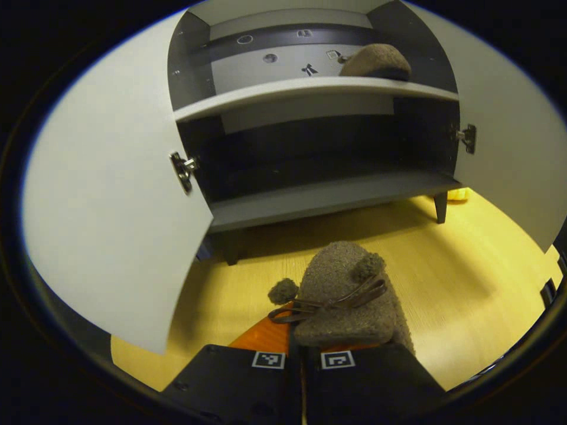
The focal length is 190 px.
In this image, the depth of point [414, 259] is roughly 10 inches.
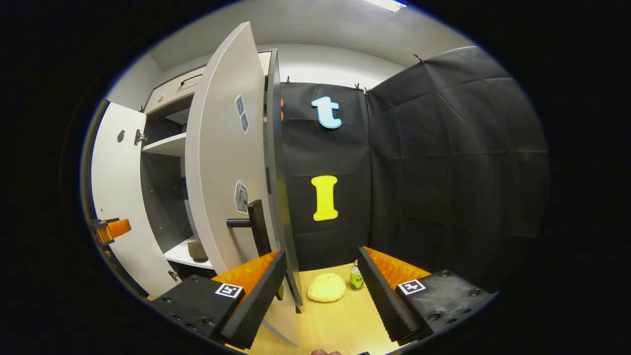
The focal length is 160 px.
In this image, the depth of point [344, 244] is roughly 44 inches.
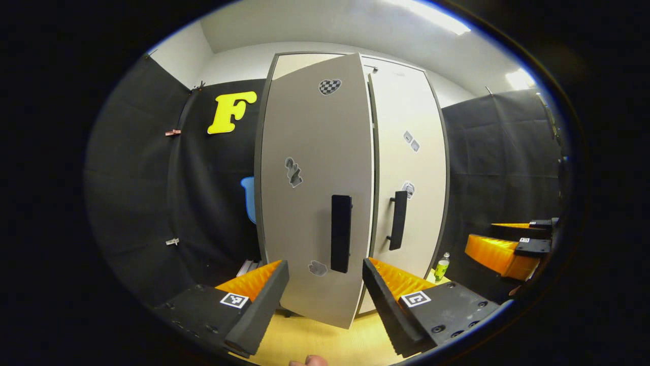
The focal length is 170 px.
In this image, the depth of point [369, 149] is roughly 10 inches.
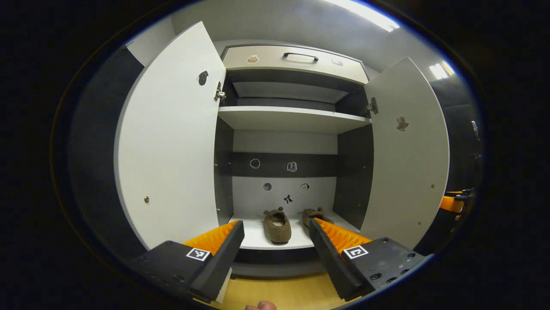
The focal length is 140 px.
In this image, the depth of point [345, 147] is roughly 21 inches.
